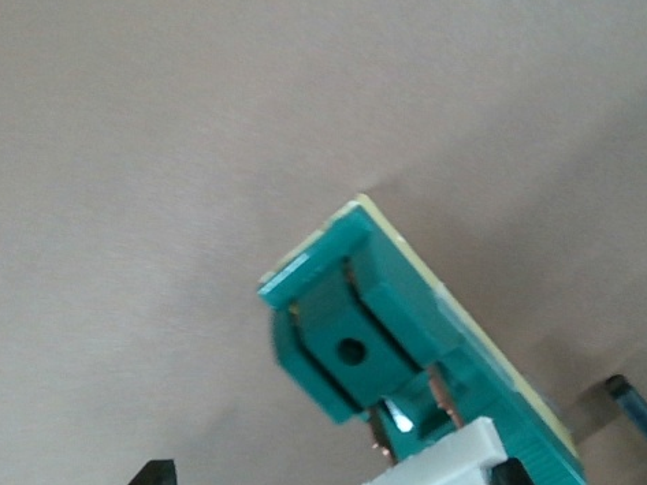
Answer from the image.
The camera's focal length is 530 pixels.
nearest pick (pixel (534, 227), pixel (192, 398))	Pixel (534, 227).
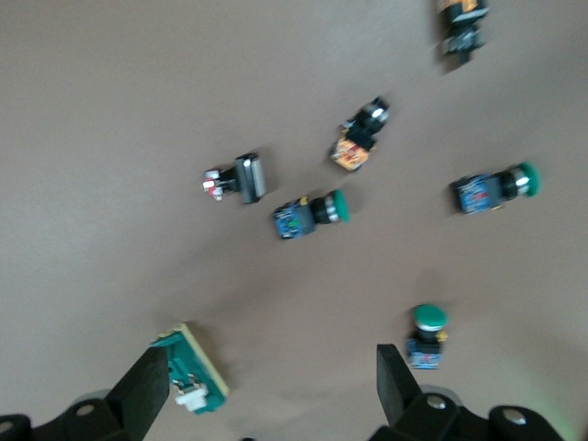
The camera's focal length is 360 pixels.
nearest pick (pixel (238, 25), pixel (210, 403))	Pixel (238, 25).
